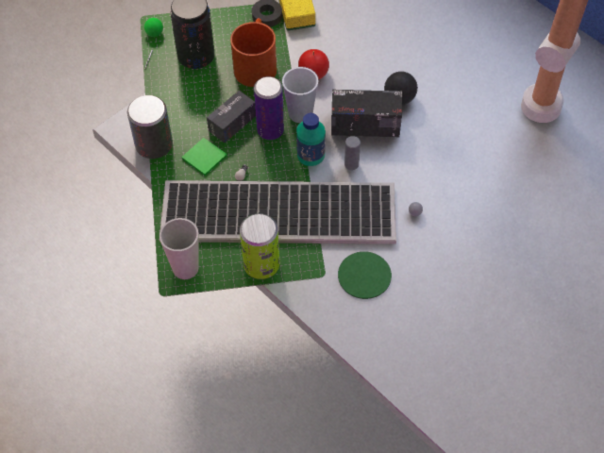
**Question:** I want to know how far the box at x=231, y=116 is from the can at x=260, y=245.
**Answer:** about 0.35 m

**Question:** I want to know how far pixel x=239, y=166 is from pixel x=319, y=290.
**Answer:** about 0.31 m

**Question:** I want to know how far the coaster at x=364, y=275 is from the bottle at x=310, y=141.
**Answer:** about 0.27 m

